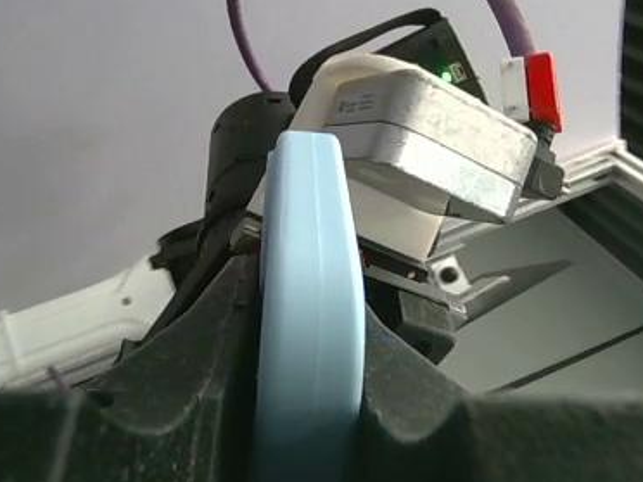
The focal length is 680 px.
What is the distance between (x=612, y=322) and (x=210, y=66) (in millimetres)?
3072

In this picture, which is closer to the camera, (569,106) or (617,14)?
(617,14)

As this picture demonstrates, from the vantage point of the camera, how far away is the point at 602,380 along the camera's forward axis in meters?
3.128

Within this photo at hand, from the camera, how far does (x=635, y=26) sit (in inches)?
105.21

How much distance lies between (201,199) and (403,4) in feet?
1.073

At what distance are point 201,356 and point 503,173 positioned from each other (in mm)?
95

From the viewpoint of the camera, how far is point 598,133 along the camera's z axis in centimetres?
93.3

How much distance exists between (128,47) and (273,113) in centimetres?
46.8

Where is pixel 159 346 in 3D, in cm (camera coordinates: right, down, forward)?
(-2.3, 1.5, 9.6)

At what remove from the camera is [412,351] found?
9.6cm

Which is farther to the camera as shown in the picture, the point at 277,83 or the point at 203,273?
the point at 277,83

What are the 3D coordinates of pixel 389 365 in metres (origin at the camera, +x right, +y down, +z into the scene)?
(0.009, 0.016, 0.091)

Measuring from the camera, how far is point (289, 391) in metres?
0.082

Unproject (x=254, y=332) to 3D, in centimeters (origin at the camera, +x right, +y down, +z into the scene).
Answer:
(-1.0, 1.4, 10.4)

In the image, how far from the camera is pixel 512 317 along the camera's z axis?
11.352 feet

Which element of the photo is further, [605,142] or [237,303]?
[605,142]

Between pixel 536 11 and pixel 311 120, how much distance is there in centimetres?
69.5

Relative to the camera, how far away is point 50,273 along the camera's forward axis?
827 mm

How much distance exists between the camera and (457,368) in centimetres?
333.3

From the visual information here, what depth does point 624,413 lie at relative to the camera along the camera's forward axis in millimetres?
35

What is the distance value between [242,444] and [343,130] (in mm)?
100

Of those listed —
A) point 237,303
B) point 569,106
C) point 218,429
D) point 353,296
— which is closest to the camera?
point 218,429

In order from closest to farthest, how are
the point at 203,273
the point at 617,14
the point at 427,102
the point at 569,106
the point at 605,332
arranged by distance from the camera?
the point at 427,102 < the point at 203,273 < the point at 617,14 < the point at 569,106 < the point at 605,332
